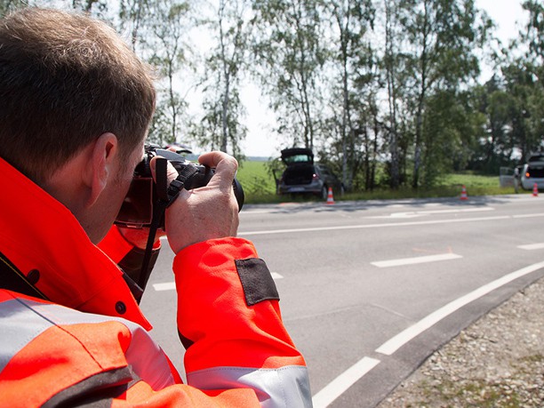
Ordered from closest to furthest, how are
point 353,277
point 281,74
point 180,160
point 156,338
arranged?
point 180,160 < point 156,338 < point 353,277 < point 281,74

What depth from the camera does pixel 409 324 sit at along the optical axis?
15.1ft

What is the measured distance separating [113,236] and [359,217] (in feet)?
37.2

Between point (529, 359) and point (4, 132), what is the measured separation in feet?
13.2

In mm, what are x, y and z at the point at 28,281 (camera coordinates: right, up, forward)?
(-448, -143, 857)

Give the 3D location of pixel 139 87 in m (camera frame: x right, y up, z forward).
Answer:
(-0.30, 0.26, 1.03)

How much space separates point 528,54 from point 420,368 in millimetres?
33251

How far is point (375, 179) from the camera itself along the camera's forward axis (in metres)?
27.0

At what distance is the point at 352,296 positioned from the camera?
5.49m

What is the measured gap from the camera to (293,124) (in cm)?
2479

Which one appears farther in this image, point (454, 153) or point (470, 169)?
point (470, 169)

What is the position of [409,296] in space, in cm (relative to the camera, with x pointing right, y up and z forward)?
(168, -113, 556)

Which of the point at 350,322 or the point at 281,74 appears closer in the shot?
the point at 350,322

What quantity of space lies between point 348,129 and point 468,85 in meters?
6.76

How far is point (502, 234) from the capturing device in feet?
33.6

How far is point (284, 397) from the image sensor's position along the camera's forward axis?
3.01 ft

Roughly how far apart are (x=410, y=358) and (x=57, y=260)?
3.44 metres

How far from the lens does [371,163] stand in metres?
26.6

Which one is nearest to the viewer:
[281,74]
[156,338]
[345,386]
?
[345,386]

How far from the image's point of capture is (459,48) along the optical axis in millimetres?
23717

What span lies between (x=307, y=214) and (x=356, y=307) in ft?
25.6

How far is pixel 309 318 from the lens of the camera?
4.72m
